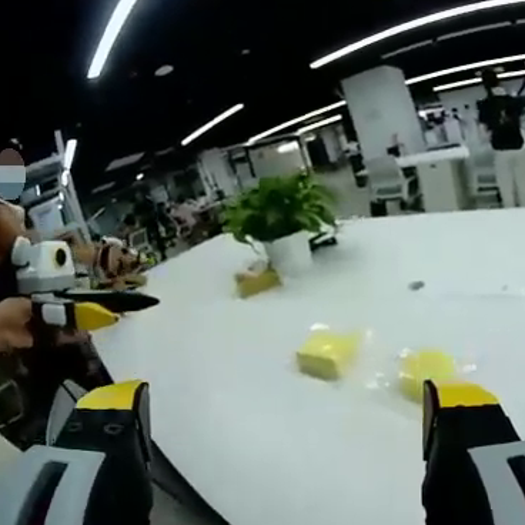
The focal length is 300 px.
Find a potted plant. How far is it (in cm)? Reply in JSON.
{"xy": [277, 214], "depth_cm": 87.4}
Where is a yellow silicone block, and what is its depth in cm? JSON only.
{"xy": [325, 357], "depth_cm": 46.1}
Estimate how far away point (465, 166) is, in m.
2.831
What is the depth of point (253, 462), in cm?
33.8
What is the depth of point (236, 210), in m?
0.959
